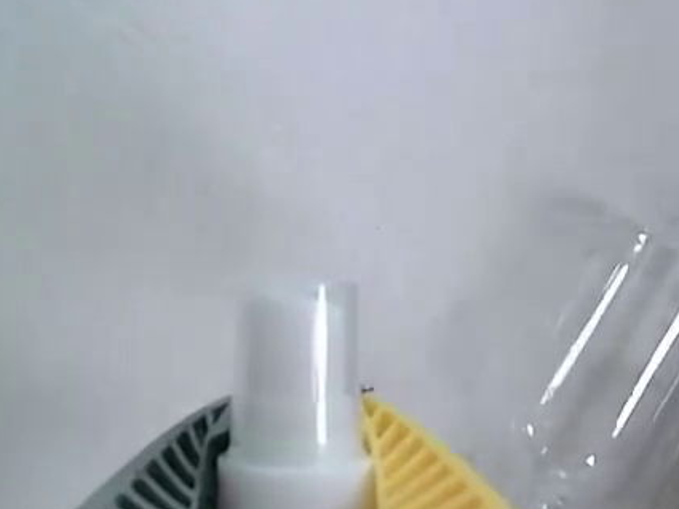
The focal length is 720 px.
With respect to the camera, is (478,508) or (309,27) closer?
(478,508)

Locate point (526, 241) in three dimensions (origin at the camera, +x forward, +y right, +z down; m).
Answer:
(0.234, 0.060, -0.004)

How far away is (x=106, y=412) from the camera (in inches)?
8.30

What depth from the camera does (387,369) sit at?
8.69 inches

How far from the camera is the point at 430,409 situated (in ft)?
0.720

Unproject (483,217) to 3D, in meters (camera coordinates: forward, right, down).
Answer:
(0.234, 0.046, -0.012)

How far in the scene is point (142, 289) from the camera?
0.220 metres

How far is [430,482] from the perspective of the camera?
0.107 m

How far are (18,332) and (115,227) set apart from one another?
43 mm

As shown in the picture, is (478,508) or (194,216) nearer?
(478,508)

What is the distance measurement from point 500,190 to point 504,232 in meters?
0.014

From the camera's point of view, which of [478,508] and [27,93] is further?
[27,93]

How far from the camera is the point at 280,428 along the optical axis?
109mm

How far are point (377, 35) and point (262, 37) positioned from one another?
38mm

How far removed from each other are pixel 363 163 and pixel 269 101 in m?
0.037

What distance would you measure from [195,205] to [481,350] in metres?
0.101

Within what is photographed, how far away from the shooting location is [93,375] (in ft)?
0.698

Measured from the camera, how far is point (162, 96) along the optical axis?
0.235 metres

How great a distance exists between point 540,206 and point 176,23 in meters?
0.133

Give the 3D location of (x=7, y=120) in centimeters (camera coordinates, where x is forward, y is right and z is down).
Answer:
(22.9, -10.4, -4.2)

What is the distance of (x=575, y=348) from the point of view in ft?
0.745
